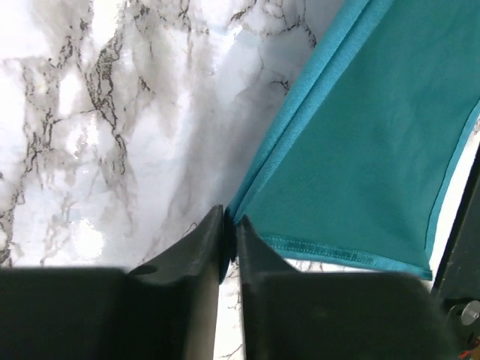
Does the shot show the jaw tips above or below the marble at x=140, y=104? below
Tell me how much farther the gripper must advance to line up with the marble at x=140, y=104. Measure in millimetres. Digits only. 48
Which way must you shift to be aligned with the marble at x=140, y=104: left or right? left
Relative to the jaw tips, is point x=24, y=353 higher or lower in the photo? lower
